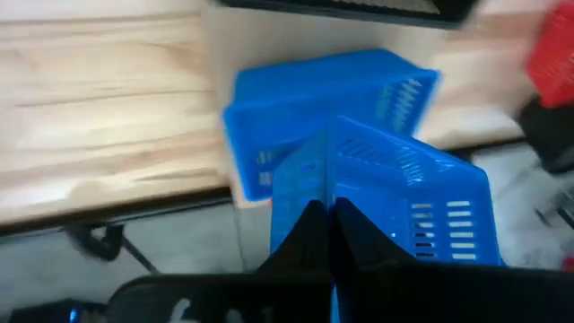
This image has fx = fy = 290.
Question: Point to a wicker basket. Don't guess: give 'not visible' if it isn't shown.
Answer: not visible

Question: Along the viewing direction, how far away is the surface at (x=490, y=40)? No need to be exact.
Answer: Roughly 32cm.

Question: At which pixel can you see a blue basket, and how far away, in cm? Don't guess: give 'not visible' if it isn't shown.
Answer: (x=305, y=94), 19cm

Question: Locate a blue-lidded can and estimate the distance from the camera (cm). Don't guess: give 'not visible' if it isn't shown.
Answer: not visible

